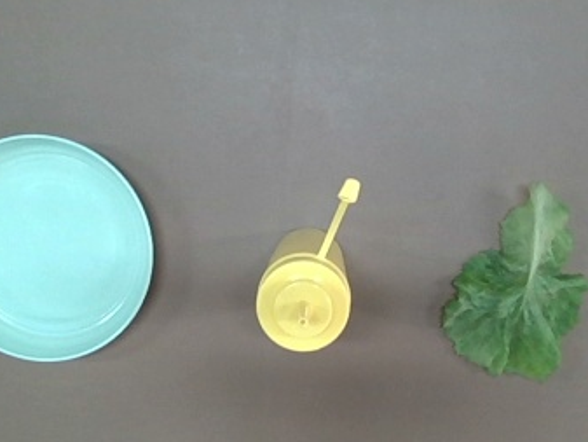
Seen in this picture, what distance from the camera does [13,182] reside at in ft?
1.963

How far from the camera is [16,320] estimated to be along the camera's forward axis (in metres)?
0.613

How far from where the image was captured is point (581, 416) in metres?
0.600

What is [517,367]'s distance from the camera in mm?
592

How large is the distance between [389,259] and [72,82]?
31.7cm

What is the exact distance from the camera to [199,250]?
605 millimetres

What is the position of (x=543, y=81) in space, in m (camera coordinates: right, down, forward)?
(0.212, -0.118, 0.572)

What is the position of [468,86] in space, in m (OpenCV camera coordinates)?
(0.149, -0.114, 0.576)

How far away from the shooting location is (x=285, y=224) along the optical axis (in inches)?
23.55

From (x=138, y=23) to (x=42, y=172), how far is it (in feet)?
0.501

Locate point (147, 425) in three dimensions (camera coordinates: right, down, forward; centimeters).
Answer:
(-13.7, 19.1, 62.6)

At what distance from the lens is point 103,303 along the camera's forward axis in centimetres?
60.6

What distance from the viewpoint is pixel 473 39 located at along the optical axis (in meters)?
0.572

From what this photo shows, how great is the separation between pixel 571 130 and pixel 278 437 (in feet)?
1.243

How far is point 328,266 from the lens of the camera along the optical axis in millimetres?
441

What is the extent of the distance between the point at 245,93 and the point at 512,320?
303 millimetres

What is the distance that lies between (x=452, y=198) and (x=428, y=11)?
0.522ft

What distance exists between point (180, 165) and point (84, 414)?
0.252 meters
